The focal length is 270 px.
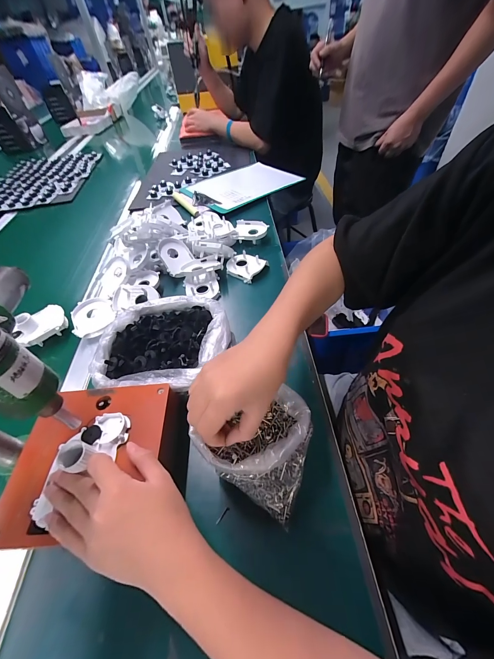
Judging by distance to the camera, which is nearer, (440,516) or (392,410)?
(440,516)

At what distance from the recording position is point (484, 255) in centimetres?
20.7

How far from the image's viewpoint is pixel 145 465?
0.252m

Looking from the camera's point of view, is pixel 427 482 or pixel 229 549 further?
pixel 229 549

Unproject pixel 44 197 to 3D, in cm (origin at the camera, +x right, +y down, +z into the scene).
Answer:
(-63.5, -41.4, 84.5)

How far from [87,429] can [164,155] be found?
3.413 feet

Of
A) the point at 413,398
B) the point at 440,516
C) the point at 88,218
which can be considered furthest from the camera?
the point at 88,218

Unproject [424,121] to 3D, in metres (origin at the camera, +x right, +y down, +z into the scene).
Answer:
(0.440, -0.517, 0.672)

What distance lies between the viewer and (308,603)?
0.776 ft

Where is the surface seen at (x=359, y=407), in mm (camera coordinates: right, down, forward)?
(135, 94, 325)

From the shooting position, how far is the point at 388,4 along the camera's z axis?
1.881ft

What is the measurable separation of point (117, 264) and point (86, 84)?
4.711ft

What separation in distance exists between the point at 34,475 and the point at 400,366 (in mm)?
372

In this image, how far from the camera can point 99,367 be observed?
1.189ft

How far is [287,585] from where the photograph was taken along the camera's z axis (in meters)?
0.247

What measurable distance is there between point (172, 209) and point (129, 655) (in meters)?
0.745

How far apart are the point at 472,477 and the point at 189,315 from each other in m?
0.378

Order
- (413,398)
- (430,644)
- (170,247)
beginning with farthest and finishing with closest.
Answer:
(170,247)
(430,644)
(413,398)

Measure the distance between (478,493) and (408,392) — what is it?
7.9 centimetres

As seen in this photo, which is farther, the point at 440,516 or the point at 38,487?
the point at 38,487

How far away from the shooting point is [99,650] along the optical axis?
238mm

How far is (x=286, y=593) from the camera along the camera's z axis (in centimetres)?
24.3

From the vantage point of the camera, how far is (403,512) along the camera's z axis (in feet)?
0.841
